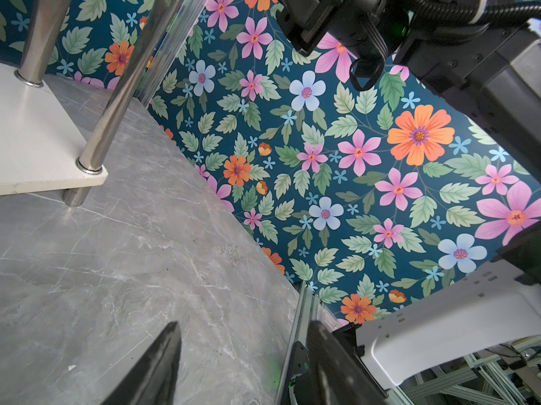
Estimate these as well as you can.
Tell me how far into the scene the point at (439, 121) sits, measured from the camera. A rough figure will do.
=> Somewhere near 0.53 meters.
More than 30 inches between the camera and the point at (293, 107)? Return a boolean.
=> false
